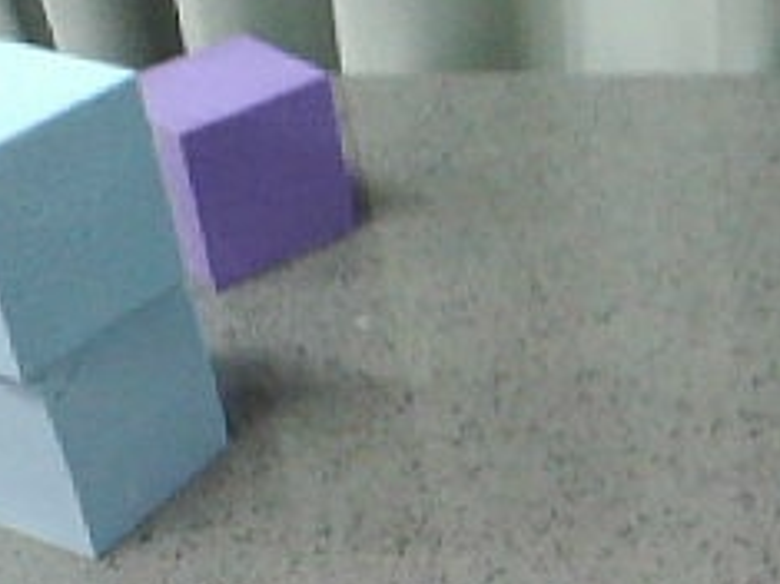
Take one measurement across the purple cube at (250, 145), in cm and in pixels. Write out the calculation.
True size ≈ 8.2 cm
Edge pixels: (224, 41), (280, 263)
Size in the image = √((280 - 224)² + (263 - 41)²) = 229 px
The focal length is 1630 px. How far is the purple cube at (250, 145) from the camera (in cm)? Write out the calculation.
Depth = focal length · true size / size in the image = 1630 · 8.2 / 229 = 58.4 cm
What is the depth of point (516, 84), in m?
0.669
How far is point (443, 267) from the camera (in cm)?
55.6
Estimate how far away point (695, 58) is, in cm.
65.7
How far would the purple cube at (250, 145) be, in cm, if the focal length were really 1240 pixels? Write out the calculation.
Depth = focal length · true size / size in the image = 1240 · 8.2 / 229 = 44.4 cm
